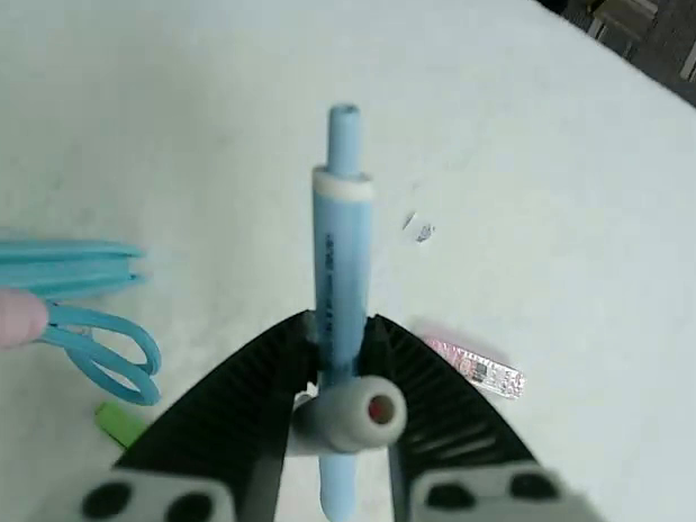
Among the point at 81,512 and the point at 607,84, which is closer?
the point at 81,512

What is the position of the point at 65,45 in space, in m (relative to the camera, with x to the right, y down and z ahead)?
(-0.147, -0.112, 0.270)

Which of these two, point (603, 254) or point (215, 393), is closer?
point (215, 393)

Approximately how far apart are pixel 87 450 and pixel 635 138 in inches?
13.83

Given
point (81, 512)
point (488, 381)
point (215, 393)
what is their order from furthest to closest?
point (488, 381), point (215, 393), point (81, 512)

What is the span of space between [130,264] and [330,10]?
178 mm

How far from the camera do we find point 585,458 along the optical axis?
0.904 ft

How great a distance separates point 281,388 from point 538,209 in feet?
0.760

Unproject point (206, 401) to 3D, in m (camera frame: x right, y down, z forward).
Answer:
(-0.028, 0.028, 0.102)

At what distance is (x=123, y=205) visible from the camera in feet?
0.863

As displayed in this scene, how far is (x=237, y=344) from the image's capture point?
26.2cm

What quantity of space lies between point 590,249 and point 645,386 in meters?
0.084

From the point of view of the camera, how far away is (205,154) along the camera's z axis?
0.272 meters

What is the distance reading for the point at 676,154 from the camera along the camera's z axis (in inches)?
12.31

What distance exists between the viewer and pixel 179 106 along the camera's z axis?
10.76 inches

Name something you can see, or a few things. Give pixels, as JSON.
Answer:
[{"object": "blue pen", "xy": [337, 233]}]

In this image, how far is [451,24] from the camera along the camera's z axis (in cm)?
30.1

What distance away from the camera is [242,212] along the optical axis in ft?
0.887
